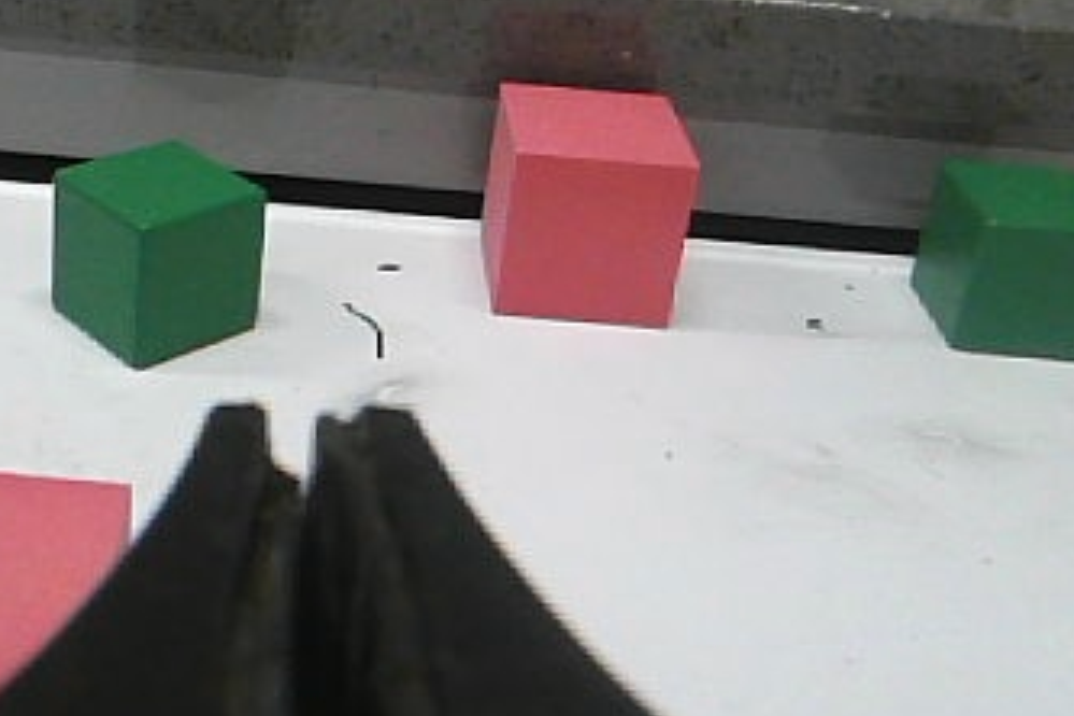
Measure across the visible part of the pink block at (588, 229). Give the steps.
Physical size ~ 7.9 cm
Opposite edges: (581, 317), (600, 92)
Apparent size = sqrt((600 - 581)**2 + (317 - 92)**2) = 226 px
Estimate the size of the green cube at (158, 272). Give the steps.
Physical size ~ 6.8 cm
Opposite edges: (158, 146), (158, 359)
Apparent size = 359 - 146 = 213 px
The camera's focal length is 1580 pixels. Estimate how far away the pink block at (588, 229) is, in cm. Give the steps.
Distance from the camera = focal length * physical size / apparent size = 1580 * 7.9 / 226 = 55.2 cm
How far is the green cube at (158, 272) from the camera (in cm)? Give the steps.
Distance from the camera = focal length * physical size / apparent size = 1580 * 6.8 / 213 = 50.4 cm
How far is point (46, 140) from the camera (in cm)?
59.3
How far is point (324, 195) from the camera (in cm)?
60.0
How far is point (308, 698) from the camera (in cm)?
10.2
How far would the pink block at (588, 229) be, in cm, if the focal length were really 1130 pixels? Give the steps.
Distance from the camera = focal length * physical size / apparent size = 1130 * 7.9 / 226 = 39.5 cm
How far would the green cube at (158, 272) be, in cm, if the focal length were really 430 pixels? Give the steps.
Distance from the camera = focal length * physical size / apparent size = 430 * 6.8 / 213 = 13.7 cm
